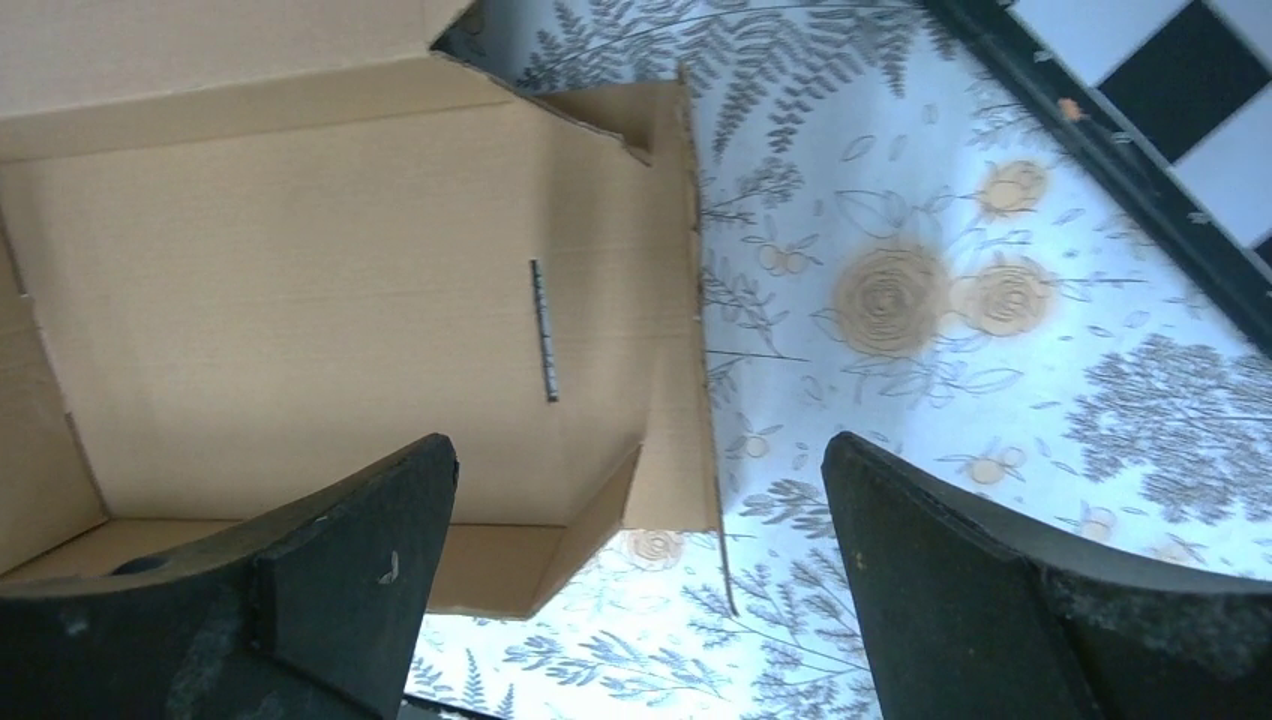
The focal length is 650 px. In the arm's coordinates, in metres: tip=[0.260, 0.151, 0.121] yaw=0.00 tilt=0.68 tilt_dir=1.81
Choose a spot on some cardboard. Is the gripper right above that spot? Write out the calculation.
Cardboard: pixel (288, 195)
Where the gripper would land: (697, 350)
Offset right in the picture ≈ -0.176 m
Offset up in the picture ≈ 0.063 m
Picture right, in the arm's axes = (cos(yaw), sin(yaw)) = (cos(0.00), sin(0.00)) = (1.000, 0.000)
Picture up, in the arm's axes = (-sin(yaw), cos(yaw)) = (0.000, 1.000)
Move = offset right × picture right + offset up × picture up = -0.176 × (1.000, 0.000) + 0.063 × (0.000, 1.000) = (-0.176, 0.063) m
Target = tip + move = (0.260, 0.151) + (-0.176, 0.063) = (0.084, 0.214) m
Length of the move = √((-0.176)² + 0.063²) = 0.187 m
Lined up (within 0.02 m)? 0.187 ≥ 0.02, so no
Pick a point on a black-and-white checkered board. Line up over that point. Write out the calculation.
Black-and-white checkered board: pixel (1167, 59)
Where the gripper would land: (697, 350)
Offset right in the picture ≈ 0.144 m
Offset up in the picture ≈ 0.098 m
Picture right, in the arm's axes = (cos(yaw), sin(yaw)) = (cos(0.00), sin(0.00)) = (1.000, 0.000)
Picture up, in the arm's axes = (-sin(yaw), cos(yaw)) = (0.000, 1.000)
Move = offset right × picture right + offset up × picture up = 0.144 × (1.000, 0.000) + 0.098 × (0.000, 1.000) = (0.144, 0.098) m
Target = tip + move = (0.260, 0.151) + (0.144, 0.098) = (0.404, 0.249) m
Length of the move = √(0.144² + 0.098²) = 0.174 m
Already lined up (within 0.02 m)? 0.174 ≥ 0.02, so no
